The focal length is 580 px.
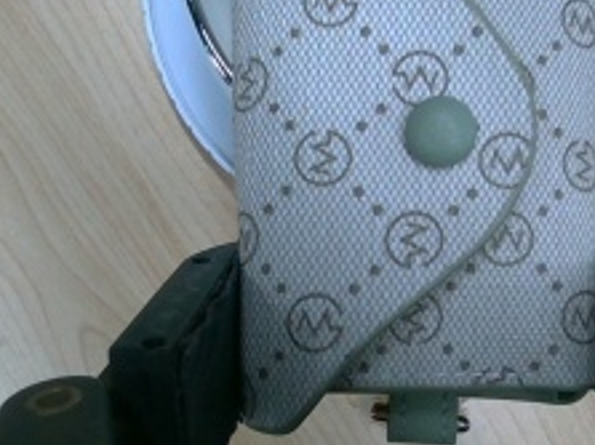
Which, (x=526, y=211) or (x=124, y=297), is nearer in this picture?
(x=526, y=211)

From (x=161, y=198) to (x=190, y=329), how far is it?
0.476 ft

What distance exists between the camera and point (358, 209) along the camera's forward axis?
8.4 cm

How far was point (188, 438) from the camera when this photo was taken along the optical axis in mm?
70

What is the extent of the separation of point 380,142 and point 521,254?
0.087 feet

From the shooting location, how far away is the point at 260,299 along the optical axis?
8.8cm

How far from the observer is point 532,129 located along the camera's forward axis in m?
0.08

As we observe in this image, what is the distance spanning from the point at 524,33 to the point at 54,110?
0.17 meters

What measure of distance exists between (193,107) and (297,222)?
4.90 inches

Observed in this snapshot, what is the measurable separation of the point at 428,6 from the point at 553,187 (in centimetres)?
3.2

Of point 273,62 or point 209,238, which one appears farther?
point 209,238

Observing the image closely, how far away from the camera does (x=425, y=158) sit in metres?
0.08

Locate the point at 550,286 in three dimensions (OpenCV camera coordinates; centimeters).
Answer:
(3.8, 0.9, 8.2)

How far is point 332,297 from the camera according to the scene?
0.279ft

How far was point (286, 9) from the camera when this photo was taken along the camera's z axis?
85 mm

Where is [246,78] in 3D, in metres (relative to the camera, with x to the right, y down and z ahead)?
(-0.007, -0.021, 0.088)

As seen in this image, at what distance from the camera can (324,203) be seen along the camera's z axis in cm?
8.5

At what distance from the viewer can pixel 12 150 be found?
212mm

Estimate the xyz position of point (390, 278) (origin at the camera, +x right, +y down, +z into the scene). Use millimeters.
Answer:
(14, 8, 83)

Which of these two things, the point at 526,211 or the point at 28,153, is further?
the point at 28,153

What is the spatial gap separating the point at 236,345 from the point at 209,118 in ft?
0.41
